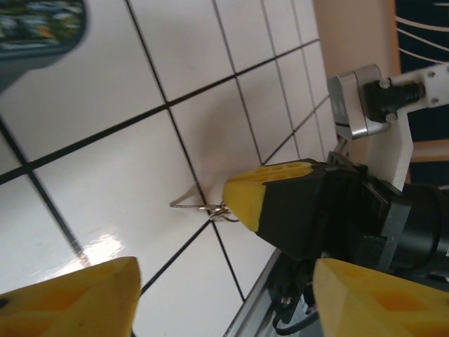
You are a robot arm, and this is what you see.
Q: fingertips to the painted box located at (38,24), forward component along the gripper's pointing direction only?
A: 0.8cm
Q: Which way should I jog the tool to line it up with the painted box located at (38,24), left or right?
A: left
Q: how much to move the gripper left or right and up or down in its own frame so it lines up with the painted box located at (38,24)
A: left 4.7cm; up 7.4cm
